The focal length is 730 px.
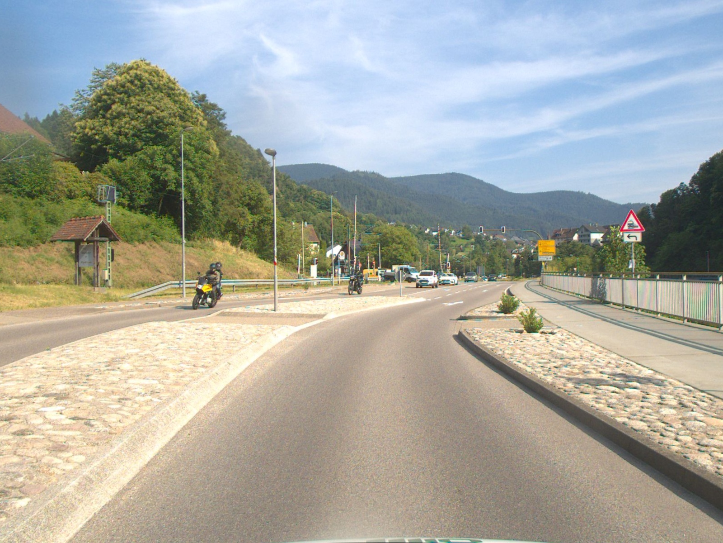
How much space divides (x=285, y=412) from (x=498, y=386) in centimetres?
327

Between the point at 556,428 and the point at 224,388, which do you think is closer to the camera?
the point at 556,428

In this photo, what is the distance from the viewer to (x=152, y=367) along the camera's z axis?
1018 centimetres

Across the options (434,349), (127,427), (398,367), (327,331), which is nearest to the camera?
(127,427)

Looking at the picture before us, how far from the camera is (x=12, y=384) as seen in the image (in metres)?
8.32

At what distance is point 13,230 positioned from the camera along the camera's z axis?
1977 inches

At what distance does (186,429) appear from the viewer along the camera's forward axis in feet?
22.4

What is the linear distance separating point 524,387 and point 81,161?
67.8 meters

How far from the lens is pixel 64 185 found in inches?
2284

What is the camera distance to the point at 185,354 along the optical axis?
1200cm

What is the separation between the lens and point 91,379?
8.82m

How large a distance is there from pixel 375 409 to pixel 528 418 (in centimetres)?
166

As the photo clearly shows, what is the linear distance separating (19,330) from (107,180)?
1886 inches

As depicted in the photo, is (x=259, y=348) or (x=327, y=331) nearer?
(x=259, y=348)

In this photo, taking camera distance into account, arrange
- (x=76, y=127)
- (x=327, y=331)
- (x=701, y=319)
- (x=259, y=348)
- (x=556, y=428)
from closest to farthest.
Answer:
(x=556, y=428)
(x=259, y=348)
(x=701, y=319)
(x=327, y=331)
(x=76, y=127)

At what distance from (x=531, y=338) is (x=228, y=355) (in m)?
6.83

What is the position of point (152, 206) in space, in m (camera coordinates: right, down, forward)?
(-19.91, -5.91, 70.07)

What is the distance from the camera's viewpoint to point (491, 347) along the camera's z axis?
1421 cm

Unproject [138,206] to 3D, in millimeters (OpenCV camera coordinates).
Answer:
(-20132, -5575, 66507)

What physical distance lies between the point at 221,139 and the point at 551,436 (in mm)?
76645

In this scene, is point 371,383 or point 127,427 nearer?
point 127,427

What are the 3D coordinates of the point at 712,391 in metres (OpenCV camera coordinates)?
(4.09, 1.33, 8.38)

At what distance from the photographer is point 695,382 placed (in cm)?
898
